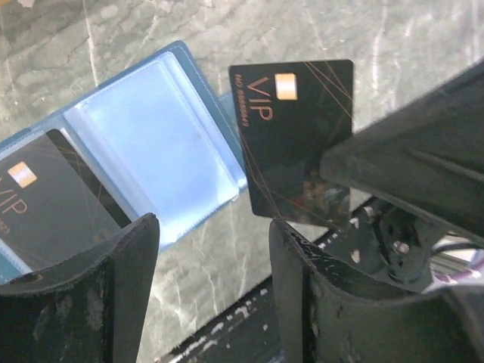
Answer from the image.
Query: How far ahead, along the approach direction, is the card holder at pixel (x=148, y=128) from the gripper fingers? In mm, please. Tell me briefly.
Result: 67 mm more.
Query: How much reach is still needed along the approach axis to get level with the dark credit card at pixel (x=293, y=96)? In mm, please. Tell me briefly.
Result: Around 36 mm to go.
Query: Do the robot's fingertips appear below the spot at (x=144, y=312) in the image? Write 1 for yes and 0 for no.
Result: 0.
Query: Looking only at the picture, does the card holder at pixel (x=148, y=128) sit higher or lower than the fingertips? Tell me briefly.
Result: The card holder at pixel (x=148, y=128) is higher in the picture.
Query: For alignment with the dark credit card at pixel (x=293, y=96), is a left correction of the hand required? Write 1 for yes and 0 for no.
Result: 0
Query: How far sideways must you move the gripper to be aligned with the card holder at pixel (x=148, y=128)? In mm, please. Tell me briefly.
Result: Close to 41 mm to the left.
